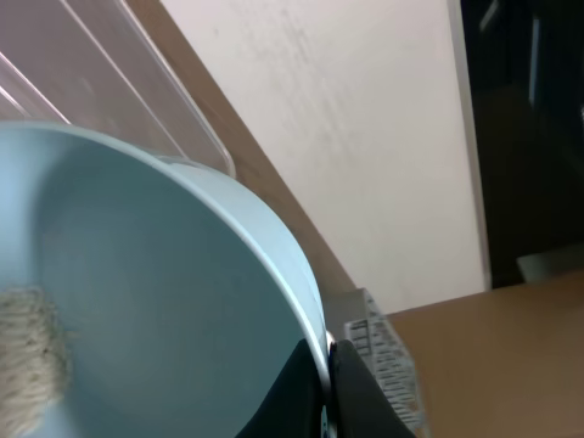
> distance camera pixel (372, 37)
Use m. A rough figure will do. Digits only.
0.56
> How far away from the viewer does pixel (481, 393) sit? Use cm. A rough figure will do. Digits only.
103
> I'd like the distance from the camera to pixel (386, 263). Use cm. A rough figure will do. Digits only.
105
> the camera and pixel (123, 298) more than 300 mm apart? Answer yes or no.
no
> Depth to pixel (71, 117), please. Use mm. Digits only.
321
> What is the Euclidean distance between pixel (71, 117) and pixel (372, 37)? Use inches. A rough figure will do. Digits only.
17
